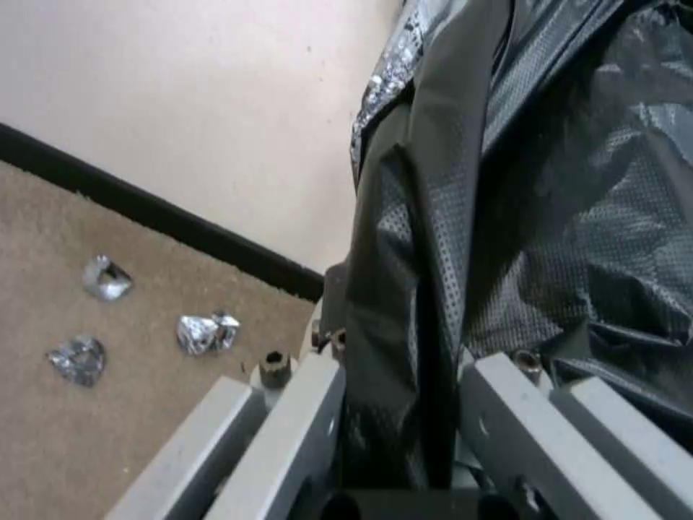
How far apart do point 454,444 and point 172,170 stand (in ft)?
1.869

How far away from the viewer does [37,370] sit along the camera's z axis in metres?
0.439

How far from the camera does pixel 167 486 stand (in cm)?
6.4

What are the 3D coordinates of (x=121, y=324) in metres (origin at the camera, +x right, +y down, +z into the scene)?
(-0.325, 0.067, 0.510)

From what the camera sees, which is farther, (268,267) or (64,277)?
(268,267)

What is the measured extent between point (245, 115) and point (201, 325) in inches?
9.93

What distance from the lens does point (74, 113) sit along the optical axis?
0.516 m

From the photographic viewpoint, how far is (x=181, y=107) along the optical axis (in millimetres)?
497

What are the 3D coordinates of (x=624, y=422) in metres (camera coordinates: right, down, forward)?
(0.060, 0.025, 0.075)

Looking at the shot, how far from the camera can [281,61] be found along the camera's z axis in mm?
452

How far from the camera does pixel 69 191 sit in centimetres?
56.9

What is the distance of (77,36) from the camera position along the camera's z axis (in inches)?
17.92

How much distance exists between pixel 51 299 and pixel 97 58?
256 millimetres

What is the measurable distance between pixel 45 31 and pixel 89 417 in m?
0.378

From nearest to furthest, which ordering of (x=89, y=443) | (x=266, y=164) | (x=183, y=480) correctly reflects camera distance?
1. (x=183, y=480)
2. (x=89, y=443)
3. (x=266, y=164)

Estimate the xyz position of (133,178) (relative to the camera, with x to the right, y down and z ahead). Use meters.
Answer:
(-0.344, -0.103, 0.569)

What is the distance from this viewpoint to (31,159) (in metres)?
0.549

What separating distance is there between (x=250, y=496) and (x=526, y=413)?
58 millimetres

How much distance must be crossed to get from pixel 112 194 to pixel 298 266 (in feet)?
1.047

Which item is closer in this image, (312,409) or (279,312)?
(312,409)

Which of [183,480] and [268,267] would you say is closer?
[183,480]

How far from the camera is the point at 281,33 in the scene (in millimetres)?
433

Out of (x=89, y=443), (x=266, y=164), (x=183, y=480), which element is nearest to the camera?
(x=183, y=480)
